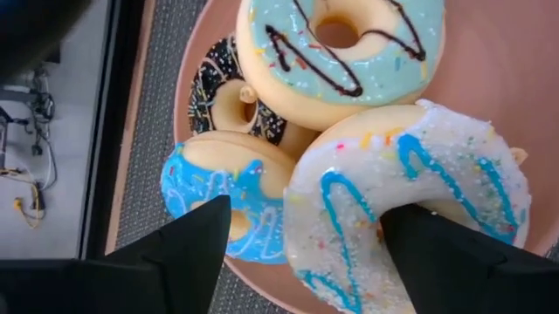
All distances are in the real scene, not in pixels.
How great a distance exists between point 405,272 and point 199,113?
11.8cm

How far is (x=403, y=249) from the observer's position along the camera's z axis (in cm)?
8.8

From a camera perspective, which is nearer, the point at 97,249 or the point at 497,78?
the point at 497,78

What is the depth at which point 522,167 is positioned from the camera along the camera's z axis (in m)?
0.10

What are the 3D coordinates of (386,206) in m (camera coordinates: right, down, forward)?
(0.030, 0.013, 0.082)

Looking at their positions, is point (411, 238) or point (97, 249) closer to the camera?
point (411, 238)

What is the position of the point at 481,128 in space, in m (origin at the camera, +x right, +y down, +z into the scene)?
(0.057, -0.009, 0.079)

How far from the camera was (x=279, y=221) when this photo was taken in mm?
113

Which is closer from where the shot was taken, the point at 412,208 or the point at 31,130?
the point at 412,208

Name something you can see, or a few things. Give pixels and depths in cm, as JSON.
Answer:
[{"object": "pink plate", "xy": [489, 87], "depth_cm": 10.8}]

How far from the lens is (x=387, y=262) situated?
0.10 metres

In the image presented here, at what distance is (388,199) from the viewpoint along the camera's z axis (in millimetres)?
81

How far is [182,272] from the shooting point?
67 millimetres

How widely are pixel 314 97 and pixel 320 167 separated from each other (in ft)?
0.08

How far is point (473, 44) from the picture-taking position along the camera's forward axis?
0.360ft

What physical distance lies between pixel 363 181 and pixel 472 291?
3.4 centimetres

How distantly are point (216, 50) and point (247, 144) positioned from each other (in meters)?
0.06

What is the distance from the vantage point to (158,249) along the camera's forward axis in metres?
0.06
